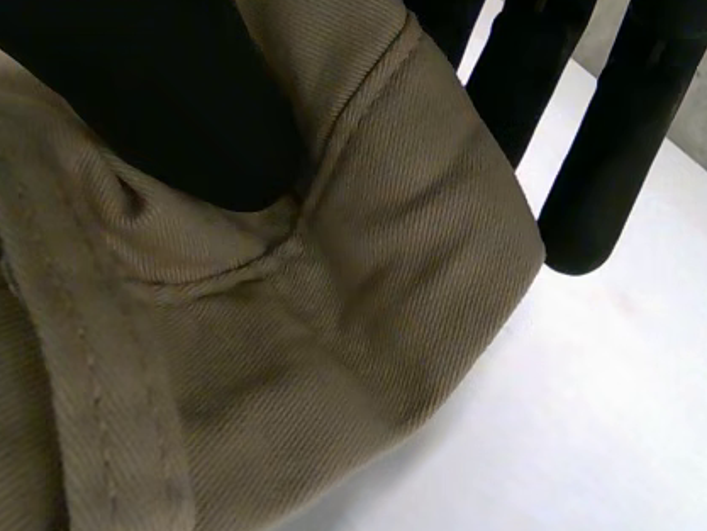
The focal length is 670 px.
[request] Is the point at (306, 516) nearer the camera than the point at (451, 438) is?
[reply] Yes.
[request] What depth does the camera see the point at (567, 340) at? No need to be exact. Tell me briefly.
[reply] The camera is 25 cm from the point at (567, 340).
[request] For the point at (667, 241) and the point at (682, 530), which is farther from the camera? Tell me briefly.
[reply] The point at (667, 241), by depth.
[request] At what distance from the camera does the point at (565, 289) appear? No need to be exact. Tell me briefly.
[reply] Its depth is about 28 cm.
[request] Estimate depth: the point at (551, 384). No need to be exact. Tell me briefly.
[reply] 23 cm, roughly.
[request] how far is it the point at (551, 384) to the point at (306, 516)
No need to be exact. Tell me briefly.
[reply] approx 11 cm
